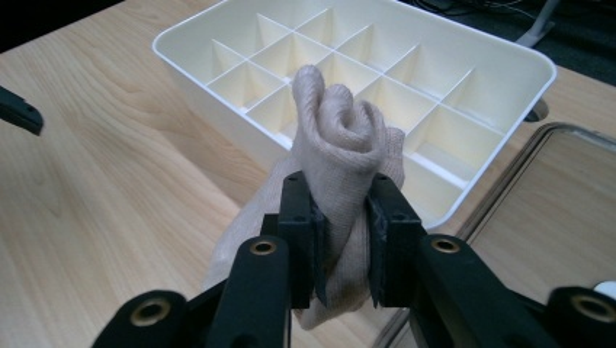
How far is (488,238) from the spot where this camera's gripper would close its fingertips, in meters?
0.186

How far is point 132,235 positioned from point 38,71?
1.013ft

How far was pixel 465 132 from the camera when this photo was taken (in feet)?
0.851

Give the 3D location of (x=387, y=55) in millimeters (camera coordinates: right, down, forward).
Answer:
(86, -128, 341)

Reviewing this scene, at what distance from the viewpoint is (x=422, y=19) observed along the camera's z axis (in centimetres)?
29.1

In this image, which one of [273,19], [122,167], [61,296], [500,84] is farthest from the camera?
[273,19]

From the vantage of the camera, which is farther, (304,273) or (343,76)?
(343,76)

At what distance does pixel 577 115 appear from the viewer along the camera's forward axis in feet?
1.006

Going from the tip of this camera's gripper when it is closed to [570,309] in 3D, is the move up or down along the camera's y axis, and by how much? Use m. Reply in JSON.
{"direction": "down", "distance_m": 0.016}

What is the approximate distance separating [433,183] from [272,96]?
153mm

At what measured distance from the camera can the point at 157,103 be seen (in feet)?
1.155

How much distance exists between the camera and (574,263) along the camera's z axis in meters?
0.226

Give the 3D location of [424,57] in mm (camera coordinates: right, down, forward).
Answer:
(117, -116, 312)

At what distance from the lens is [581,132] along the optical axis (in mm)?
289

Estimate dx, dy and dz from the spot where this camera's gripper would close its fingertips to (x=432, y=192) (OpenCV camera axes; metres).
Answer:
(0.090, 0.008, 0.137)

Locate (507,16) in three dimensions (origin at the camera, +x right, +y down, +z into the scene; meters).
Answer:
(0.994, -0.782, 1.555)

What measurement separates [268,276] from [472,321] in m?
0.035

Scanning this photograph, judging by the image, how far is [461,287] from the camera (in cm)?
5.5

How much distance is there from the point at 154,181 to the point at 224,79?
4.61 inches

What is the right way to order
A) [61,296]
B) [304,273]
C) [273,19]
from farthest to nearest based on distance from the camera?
1. [273,19]
2. [61,296]
3. [304,273]

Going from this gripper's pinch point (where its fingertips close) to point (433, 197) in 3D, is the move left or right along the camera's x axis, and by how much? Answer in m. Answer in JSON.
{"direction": "right", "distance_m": 0.091}

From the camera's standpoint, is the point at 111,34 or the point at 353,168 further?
the point at 111,34

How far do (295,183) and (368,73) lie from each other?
0.758 feet

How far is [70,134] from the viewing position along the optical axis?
334 millimetres

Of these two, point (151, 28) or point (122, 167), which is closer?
point (122, 167)

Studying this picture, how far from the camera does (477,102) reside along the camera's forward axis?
0.302m

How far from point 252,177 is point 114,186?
0.129 metres
